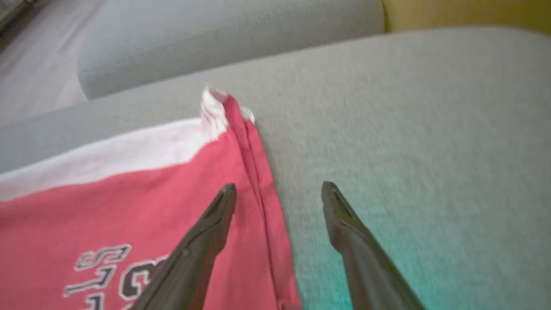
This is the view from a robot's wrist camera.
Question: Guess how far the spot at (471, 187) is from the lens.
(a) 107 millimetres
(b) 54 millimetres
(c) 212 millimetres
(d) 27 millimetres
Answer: (a) 107 millimetres

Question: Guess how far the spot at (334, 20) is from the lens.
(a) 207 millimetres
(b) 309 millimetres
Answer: (b) 309 millimetres

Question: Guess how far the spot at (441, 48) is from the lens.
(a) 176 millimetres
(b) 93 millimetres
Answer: (a) 176 millimetres

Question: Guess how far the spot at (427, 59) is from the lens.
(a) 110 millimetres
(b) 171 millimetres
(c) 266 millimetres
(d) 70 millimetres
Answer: (b) 171 millimetres

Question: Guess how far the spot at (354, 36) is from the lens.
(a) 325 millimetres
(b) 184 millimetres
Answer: (a) 325 millimetres

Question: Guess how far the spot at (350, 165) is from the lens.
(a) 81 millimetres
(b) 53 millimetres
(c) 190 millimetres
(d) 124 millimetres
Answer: (d) 124 millimetres

